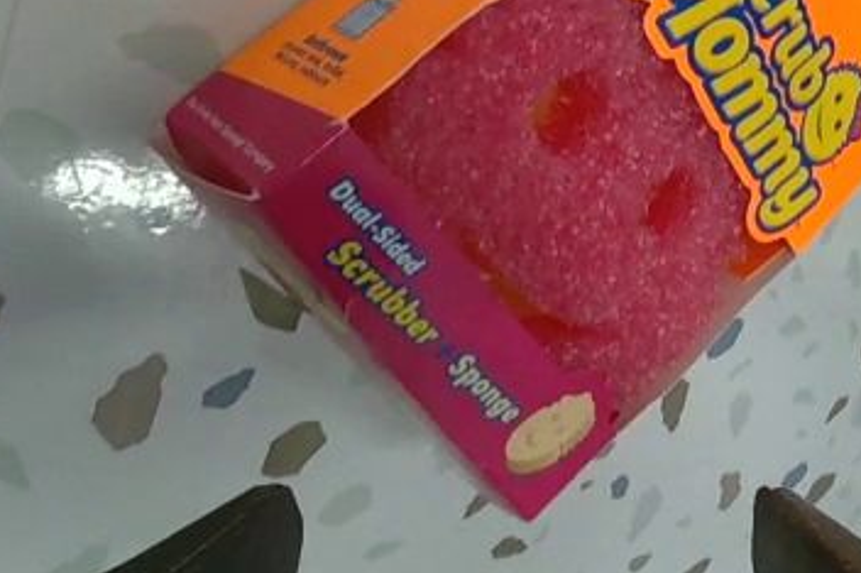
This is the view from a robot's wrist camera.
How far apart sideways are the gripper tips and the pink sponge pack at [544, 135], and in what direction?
right: 0.4 cm
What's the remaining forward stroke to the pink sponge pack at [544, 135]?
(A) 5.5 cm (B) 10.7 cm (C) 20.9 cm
(A) 5.5 cm
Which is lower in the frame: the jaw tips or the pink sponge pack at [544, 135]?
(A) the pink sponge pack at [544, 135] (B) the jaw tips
(B) the jaw tips
